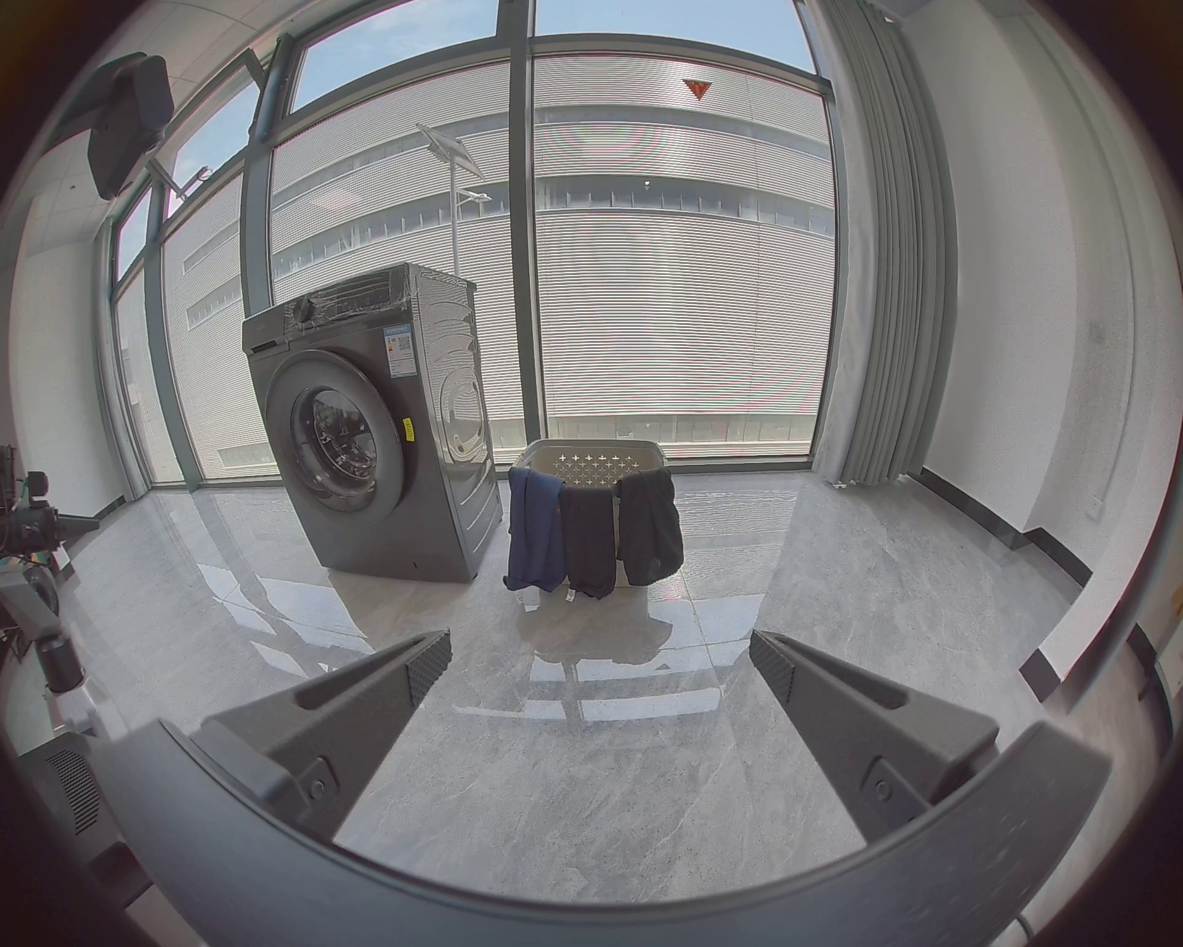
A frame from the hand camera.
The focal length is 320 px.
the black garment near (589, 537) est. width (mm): 121
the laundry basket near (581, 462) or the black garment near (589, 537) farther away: laundry basket
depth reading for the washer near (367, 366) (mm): 596
